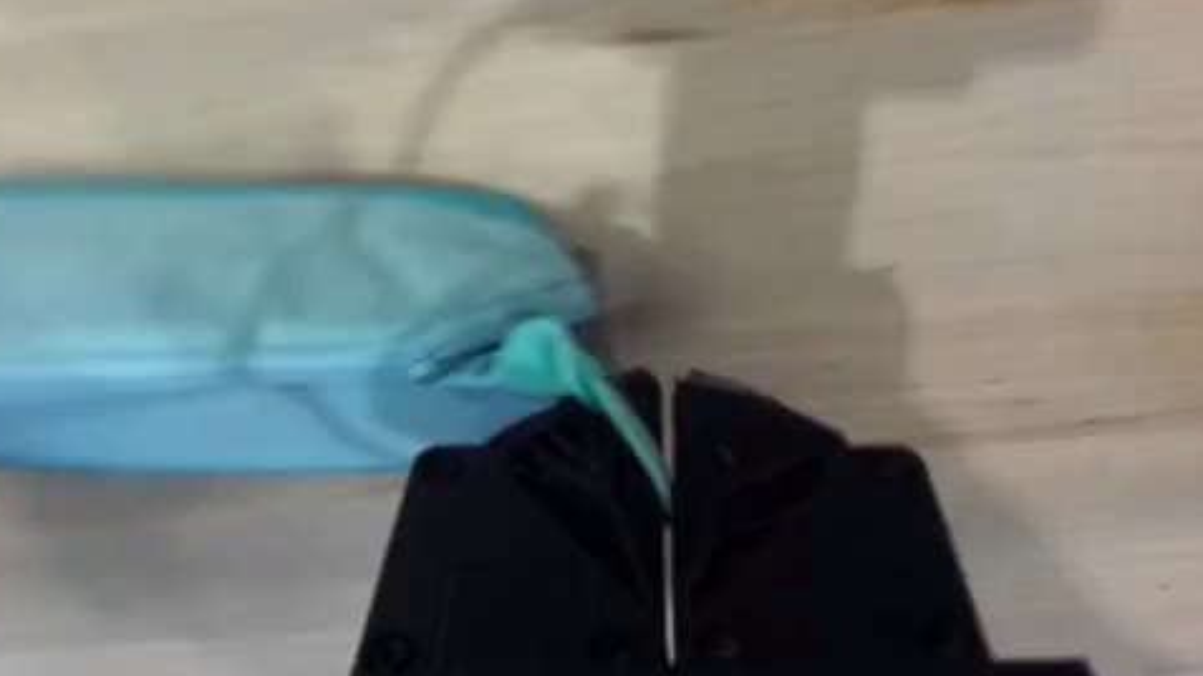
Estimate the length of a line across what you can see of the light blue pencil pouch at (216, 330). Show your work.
True span ≈ 8.9 cm
Edge pixels: (216, 470), (218, 182)
Span in pixels = √((218 − 216)² + (470 − 182)²) = 288 px
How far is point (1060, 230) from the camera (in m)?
0.29
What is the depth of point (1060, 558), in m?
0.31
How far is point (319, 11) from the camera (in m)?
0.27
